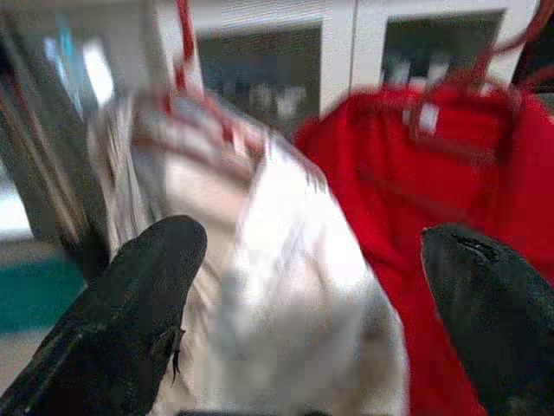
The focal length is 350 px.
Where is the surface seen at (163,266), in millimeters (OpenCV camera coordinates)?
(-25, 13, 76)

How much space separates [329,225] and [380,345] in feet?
0.23

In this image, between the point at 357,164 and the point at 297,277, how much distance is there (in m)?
0.18

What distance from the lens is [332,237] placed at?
0.634ft

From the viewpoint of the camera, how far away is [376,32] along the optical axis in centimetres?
67.5

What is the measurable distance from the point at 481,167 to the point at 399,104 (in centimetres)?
8.5

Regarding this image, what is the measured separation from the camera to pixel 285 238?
0.19m

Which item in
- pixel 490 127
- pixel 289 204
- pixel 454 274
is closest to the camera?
pixel 454 274

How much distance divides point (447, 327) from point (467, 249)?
2.2cm

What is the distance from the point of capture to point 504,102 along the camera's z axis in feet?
0.85

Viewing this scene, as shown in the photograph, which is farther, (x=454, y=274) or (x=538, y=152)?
(x=538, y=152)

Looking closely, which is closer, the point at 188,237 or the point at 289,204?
the point at 188,237

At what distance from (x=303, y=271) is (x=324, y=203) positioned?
4.0 centimetres

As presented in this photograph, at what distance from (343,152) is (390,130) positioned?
4.7cm

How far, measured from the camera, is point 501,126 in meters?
0.27

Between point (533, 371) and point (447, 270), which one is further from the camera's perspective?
point (447, 270)

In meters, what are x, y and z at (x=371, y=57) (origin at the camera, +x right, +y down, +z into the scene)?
(0.185, -0.303, 0.699)

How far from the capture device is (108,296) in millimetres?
63

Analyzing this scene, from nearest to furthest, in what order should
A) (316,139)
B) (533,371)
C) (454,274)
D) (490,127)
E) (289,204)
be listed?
1. (533,371)
2. (454,274)
3. (289,204)
4. (490,127)
5. (316,139)

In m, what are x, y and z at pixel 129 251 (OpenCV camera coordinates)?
(-0.034, 0.010, 0.078)

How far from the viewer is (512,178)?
0.854 ft

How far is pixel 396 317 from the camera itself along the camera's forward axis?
0.20 metres

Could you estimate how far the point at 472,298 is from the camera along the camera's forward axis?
7.9 cm
